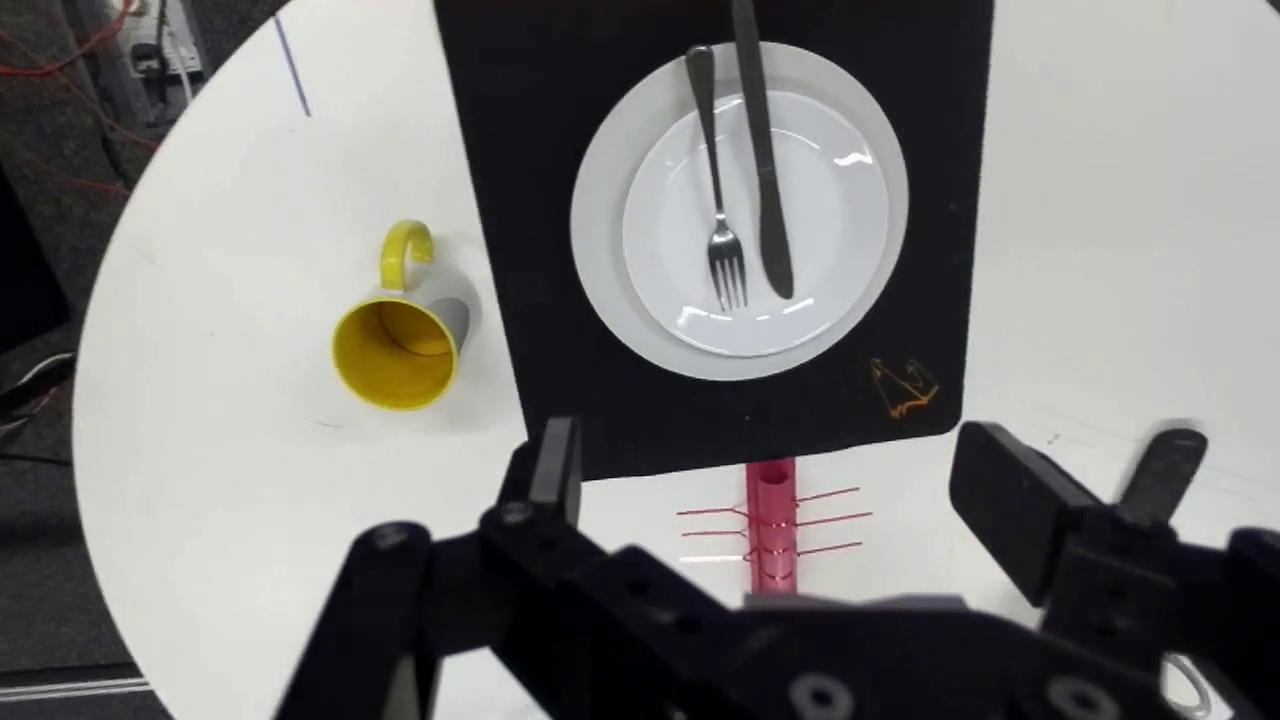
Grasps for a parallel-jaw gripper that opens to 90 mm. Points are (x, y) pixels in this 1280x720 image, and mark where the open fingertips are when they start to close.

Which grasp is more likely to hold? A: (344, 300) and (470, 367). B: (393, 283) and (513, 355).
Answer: A

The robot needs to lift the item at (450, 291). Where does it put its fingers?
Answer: [[349, 292], [475, 358]]

